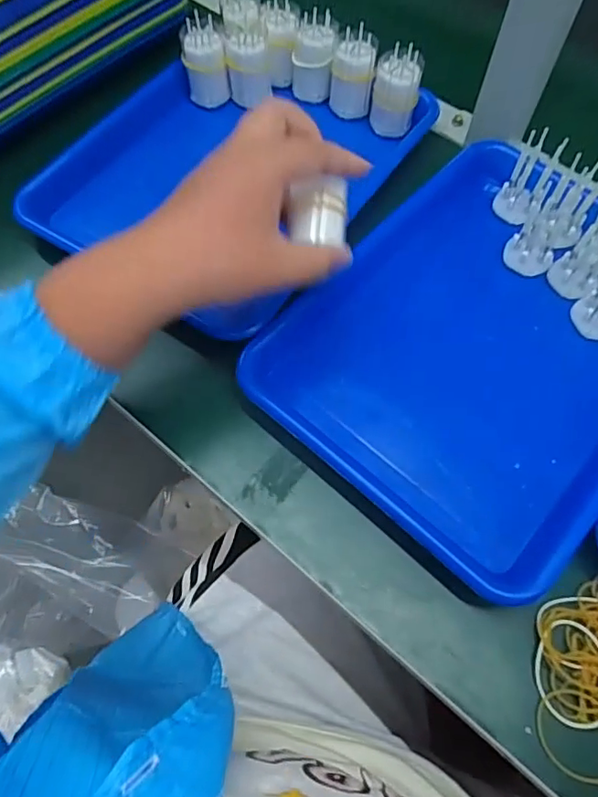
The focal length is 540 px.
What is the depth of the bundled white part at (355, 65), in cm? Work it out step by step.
Endpoints: (360, 22), (348, 120)
True size ≈ 9.1 cm
Apparent size = √((360 − 348)² + (120 − 22)²) = 99 px
Depth = focal length × true size / apparent size = 540 × 9.1 / 99 = 49.6 cm
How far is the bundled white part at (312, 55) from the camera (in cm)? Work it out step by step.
Endpoints: (316, 6), (300, 101)
True size ≈ 9.0 cm
Apparent size = √((316 − 300)² + (101 − 6)²) = 96 px
Depth = focal length × true size / apparent size = 540 × 9.0 / 96 = 50.6 cm
